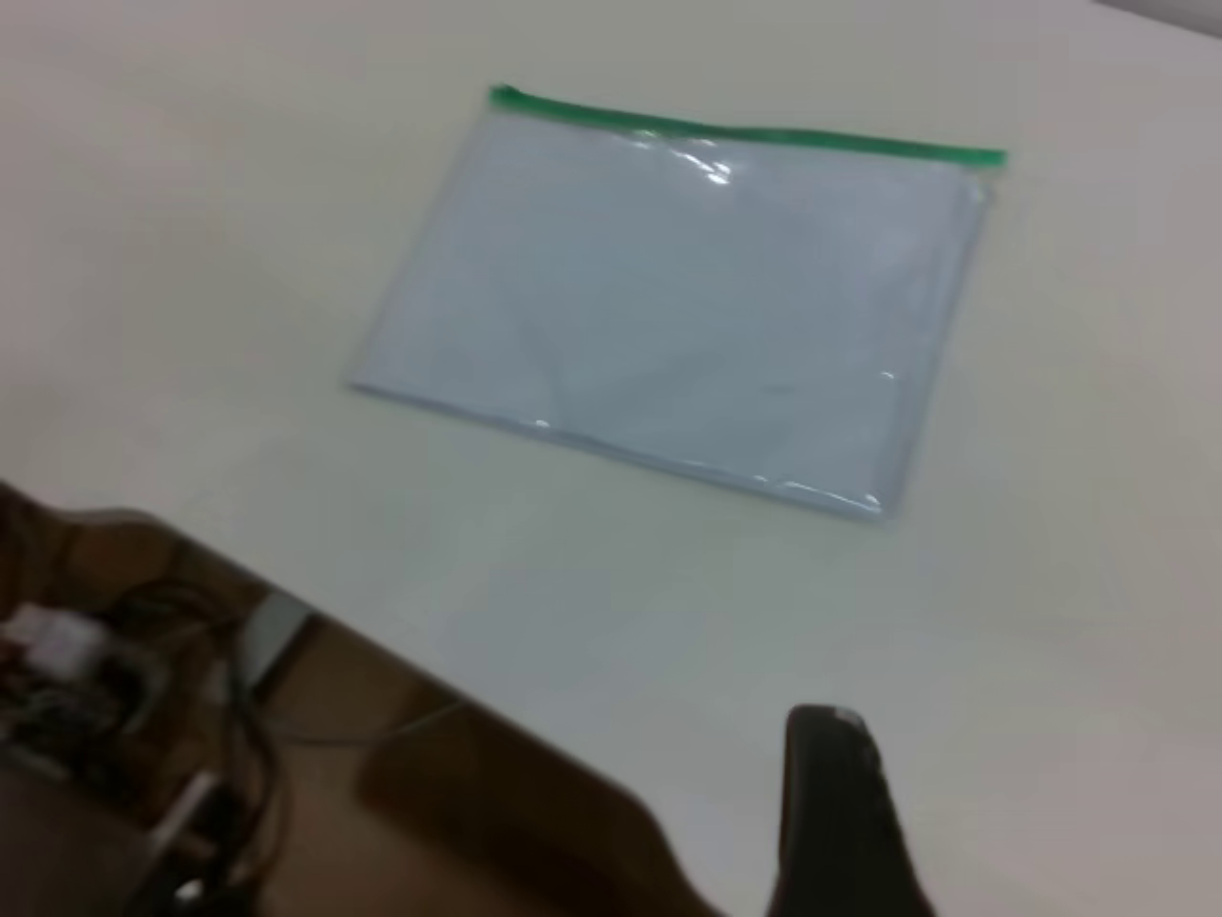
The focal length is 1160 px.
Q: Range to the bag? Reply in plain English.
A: 65.2 centimeters.
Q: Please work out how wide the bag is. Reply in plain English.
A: About 30.8 centimeters.
